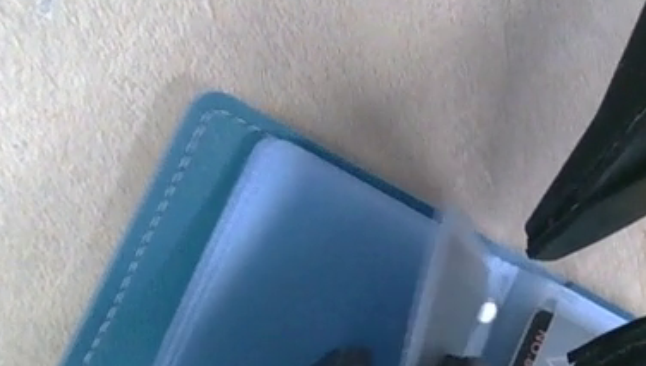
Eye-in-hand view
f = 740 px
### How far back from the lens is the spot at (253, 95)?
150 mm

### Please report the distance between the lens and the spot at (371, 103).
159 mm

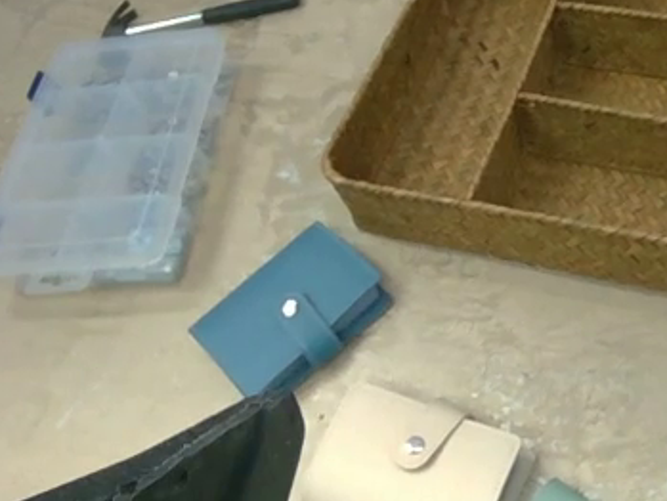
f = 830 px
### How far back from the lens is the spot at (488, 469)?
427 mm

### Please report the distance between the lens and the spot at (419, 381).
495 mm

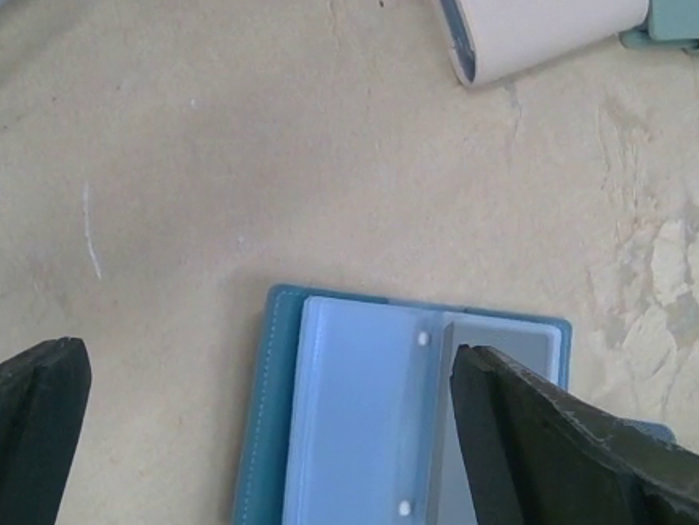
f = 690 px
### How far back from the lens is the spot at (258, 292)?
280 mm

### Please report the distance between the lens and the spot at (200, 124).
273 mm

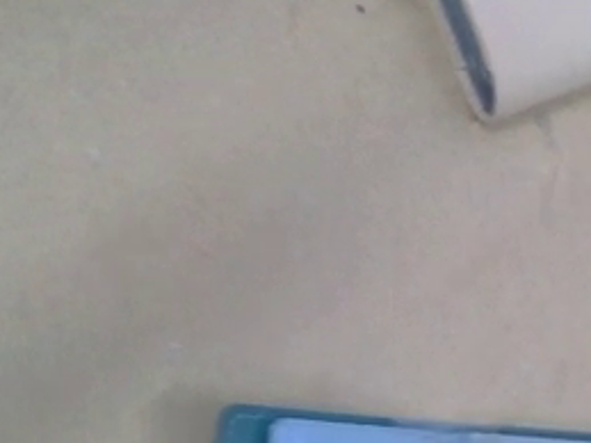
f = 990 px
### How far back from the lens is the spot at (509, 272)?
322 mm

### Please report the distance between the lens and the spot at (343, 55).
318 mm

